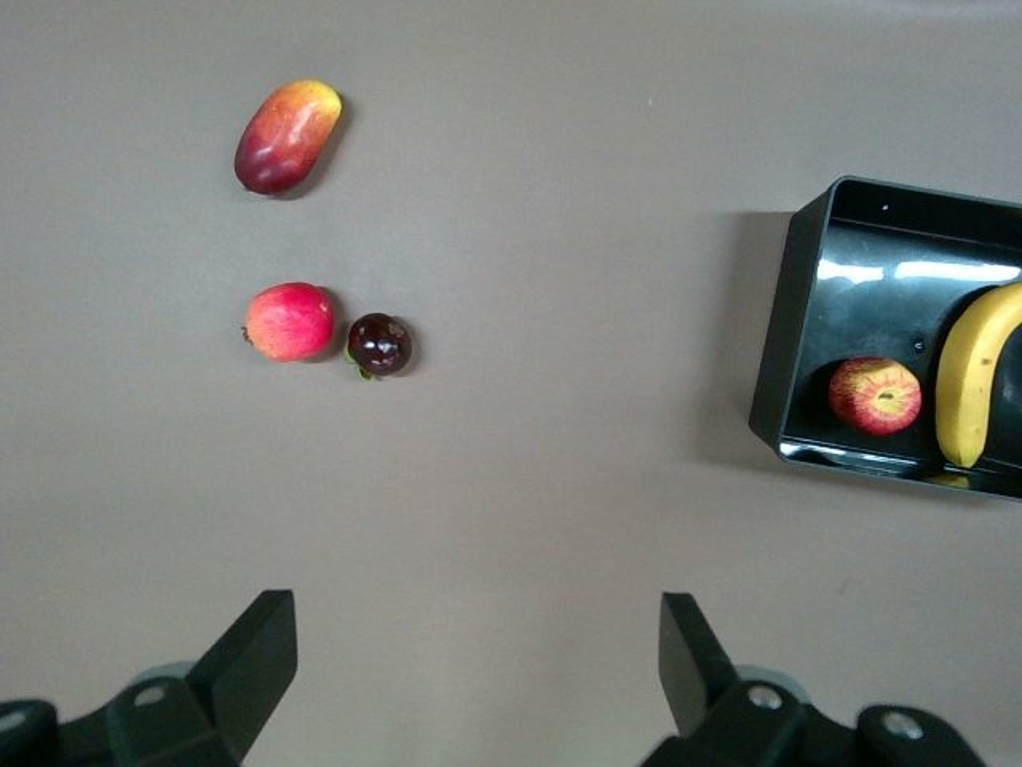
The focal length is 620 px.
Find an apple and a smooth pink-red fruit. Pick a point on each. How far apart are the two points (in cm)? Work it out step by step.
Apple: at (874, 395), depth ≈ 55.2 cm
Smooth pink-red fruit: at (289, 320), depth ≈ 56.8 cm
Offset in the image plane ≈ 53.4 cm
Depth offset = 56.8 - 55.2 = 1.6 cm
Distance = √(offset in the image plane² + depth offset²) = √(53.4² + 1.6²) = 53.4 cm
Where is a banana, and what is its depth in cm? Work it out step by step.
Location: (978, 336)
Edge pixels: (945, 455), (995, 288)
Apparent size = √((995 - 945)² + (455 - 288)²) = 174 px
Physical size ≈ 16.3 cm
Depth = focal length × physical size / apparent size = 620 × 16.3 / 174 = 58.1 cm
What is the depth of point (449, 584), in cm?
65.2
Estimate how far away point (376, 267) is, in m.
0.621
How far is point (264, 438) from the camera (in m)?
0.644
